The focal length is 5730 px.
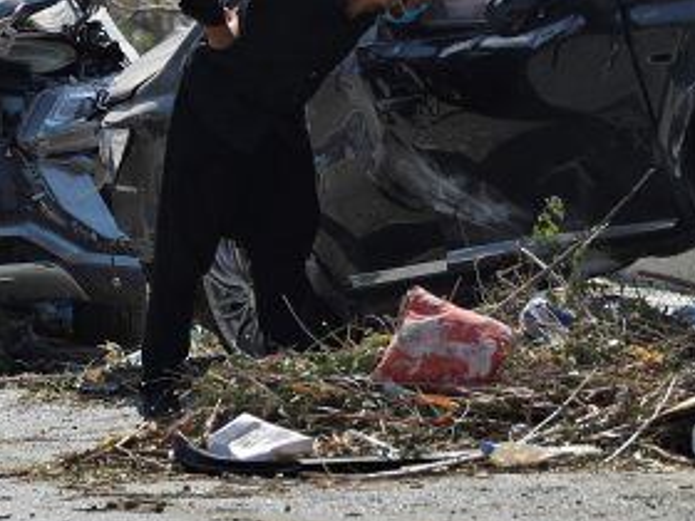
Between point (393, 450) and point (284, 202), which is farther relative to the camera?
point (284, 202)

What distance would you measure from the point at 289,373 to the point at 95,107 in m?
5.65

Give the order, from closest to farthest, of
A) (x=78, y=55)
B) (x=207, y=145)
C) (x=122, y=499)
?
(x=122, y=499), (x=207, y=145), (x=78, y=55)

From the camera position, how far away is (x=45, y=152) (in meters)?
22.0

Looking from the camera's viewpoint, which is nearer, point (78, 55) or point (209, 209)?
point (209, 209)

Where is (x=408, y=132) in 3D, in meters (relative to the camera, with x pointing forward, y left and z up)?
(18.73, -0.20, 0.42)

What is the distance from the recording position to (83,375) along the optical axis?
2082 centimetres

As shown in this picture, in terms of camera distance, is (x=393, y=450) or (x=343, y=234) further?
(x=343, y=234)

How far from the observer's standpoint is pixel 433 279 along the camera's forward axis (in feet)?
61.4

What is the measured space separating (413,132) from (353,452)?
3295 millimetres

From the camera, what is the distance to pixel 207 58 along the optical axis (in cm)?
1806

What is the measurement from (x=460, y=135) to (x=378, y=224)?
0.85 metres

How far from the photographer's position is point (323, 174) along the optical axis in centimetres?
1953

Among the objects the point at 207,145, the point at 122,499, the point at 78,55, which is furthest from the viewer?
the point at 78,55

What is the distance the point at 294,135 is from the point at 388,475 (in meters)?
3.33

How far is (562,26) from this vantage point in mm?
17745

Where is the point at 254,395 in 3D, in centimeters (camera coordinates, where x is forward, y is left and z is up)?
(1614, 26, -38)

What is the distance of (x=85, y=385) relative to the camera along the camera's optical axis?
2052 centimetres

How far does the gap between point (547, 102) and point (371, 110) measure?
122 cm

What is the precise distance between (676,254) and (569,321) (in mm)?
910

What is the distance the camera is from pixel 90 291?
2208cm

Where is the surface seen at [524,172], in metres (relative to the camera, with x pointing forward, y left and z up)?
(18.05, -0.56, 0.28)

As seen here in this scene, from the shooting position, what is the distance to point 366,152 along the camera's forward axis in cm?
1909
